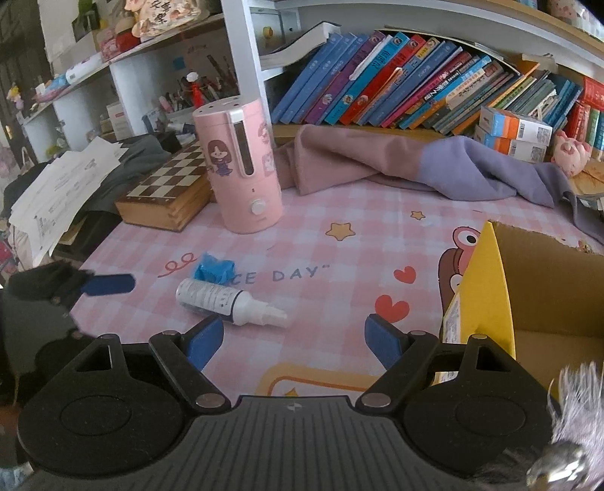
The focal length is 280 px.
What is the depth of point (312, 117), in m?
0.517
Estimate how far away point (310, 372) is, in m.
0.222
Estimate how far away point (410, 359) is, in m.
0.072
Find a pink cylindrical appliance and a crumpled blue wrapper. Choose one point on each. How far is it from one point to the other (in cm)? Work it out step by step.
Pink cylindrical appliance: at (242, 166), depth ≈ 29.6 cm
Crumpled blue wrapper: at (213, 270), depth ≈ 29.1 cm
Difference across the image ≈ 11.6 cm
Depth difference = 29.6 − 29.1 = 0.5 cm
Straight-line distance = √(difference across the image² + depth difference²) = √(11.6² + 0.5²) = 11.6 cm
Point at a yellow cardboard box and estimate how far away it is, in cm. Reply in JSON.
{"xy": [502, 287], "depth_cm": 11.6}
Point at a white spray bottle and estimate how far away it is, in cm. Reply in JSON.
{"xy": [227, 302], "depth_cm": 24.8}
